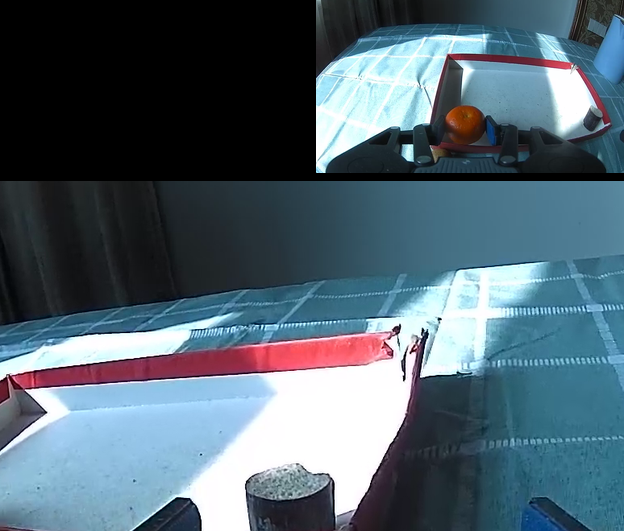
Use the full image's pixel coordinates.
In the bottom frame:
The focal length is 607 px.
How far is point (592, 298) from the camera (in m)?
0.49
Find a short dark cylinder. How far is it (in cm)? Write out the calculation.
Location: (290, 502)
Edge pixels: (247, 504), (335, 496)
Apparent size = √((335 - 247)² + (504 - 496)²) = 88 px
True size ≈ 3.3 cm
Distance = focal length × true size / apparent size = 607 × 3.3 / 88 = 22.8 cm
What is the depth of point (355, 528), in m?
0.20
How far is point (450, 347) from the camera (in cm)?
42.2
